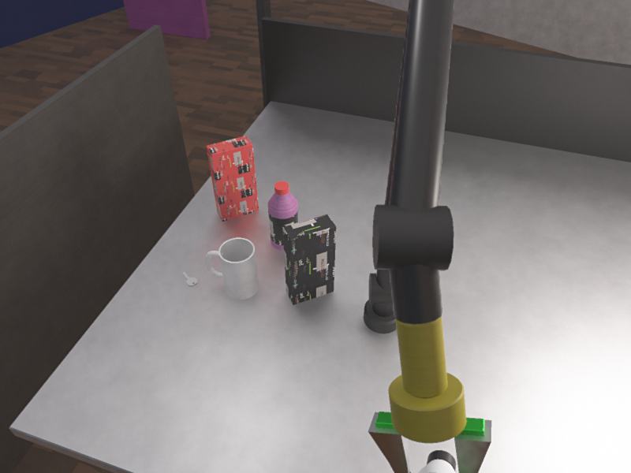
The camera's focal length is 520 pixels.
| measured depth of the spot at pixel [367, 316] | 38.1 inches |
| measured depth of the bottle located at [281, 213] | 42.0 inches |
| measured depth of the box located at [233, 177] | 45.0 inches |
